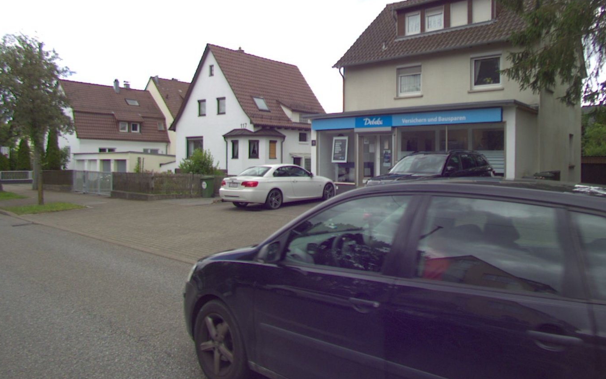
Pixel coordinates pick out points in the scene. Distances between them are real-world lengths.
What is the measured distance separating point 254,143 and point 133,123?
2541cm

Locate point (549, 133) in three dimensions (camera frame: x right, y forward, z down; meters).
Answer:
(9.06, 15.70, -2.01)

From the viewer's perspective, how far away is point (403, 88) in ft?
60.7

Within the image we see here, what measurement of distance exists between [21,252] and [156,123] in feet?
148

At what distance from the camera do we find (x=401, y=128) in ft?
52.6

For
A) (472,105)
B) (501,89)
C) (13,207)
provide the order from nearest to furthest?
1. (472,105)
2. (501,89)
3. (13,207)

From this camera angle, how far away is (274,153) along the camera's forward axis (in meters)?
29.8

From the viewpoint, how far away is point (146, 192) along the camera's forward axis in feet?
60.3

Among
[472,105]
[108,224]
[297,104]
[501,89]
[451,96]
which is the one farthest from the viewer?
[297,104]

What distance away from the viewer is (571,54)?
10.7m

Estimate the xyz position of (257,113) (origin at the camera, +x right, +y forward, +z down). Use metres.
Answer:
(-3.00, 29.70, -4.95)

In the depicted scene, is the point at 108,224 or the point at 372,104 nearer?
the point at 108,224

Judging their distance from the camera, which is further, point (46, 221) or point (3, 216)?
point (3, 216)

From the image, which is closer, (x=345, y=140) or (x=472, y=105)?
(x=472, y=105)

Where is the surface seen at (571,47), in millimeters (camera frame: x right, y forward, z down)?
(6871, 10755, -3527)

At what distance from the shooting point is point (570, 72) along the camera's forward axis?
1061 cm

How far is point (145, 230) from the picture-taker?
10.8 m

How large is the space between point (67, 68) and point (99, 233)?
972cm

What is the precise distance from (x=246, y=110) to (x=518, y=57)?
19.2 meters

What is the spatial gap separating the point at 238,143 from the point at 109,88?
29326 mm

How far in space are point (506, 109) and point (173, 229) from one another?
10197 mm

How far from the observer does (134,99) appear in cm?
5247

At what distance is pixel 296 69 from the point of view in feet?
124
